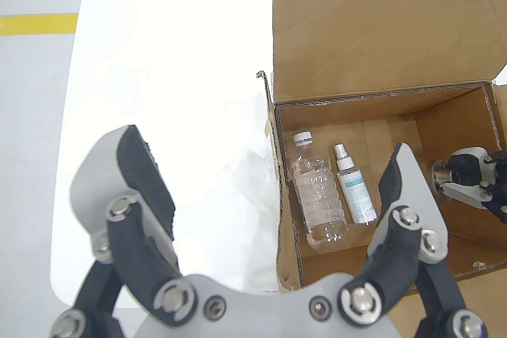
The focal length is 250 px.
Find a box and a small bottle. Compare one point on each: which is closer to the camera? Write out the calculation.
Box: at (371, 70), depth ≈ 28.2 cm
Small bottle: at (350, 179), depth ≈ 41.5 cm
Depths: 28.2 < 41.5
Closer to the camera: box
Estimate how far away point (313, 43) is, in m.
0.241
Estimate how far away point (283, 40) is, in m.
0.233
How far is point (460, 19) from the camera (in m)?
0.245
